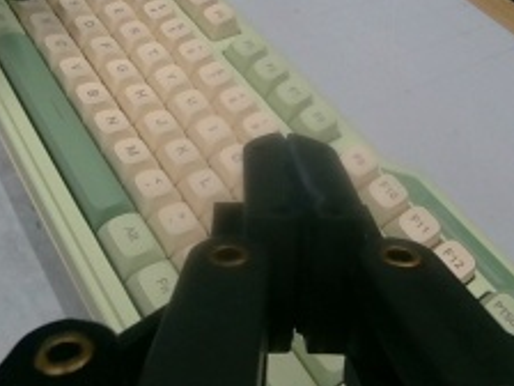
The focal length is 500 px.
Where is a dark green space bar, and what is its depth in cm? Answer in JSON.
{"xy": [97, 191], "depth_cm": 19.4}
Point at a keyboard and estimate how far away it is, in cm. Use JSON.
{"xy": [131, 79], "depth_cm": 23.7}
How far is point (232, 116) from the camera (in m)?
0.231
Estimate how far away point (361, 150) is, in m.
0.225
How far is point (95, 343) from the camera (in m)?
0.061
